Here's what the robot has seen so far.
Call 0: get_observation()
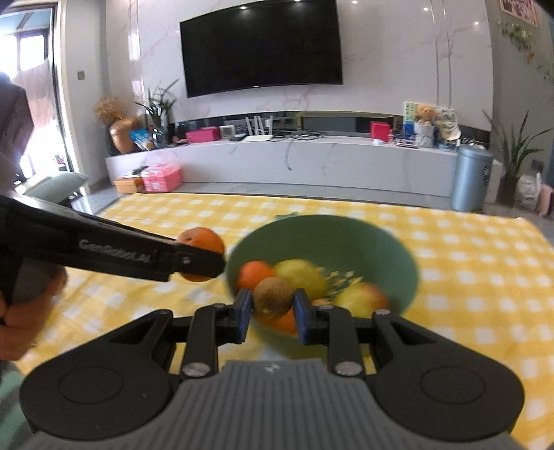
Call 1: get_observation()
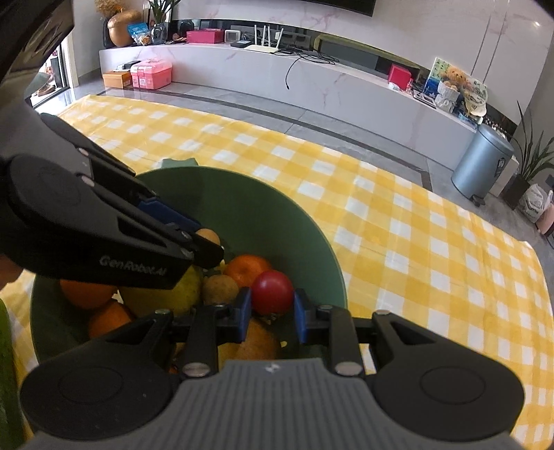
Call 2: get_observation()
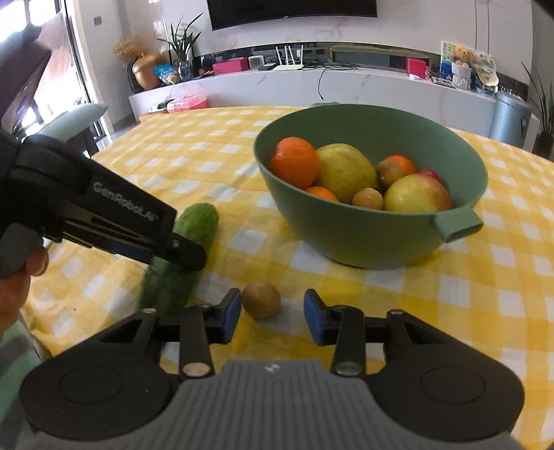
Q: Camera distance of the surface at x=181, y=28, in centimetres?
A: 158 centimetres.
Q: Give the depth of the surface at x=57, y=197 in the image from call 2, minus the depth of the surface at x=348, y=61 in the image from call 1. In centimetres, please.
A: -128 centimetres.
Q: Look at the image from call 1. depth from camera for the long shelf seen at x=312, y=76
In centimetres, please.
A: 128 centimetres.
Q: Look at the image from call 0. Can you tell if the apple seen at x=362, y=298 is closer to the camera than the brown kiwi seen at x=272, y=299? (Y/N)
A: N.
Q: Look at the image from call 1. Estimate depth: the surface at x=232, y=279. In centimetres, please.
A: 17 centimetres.
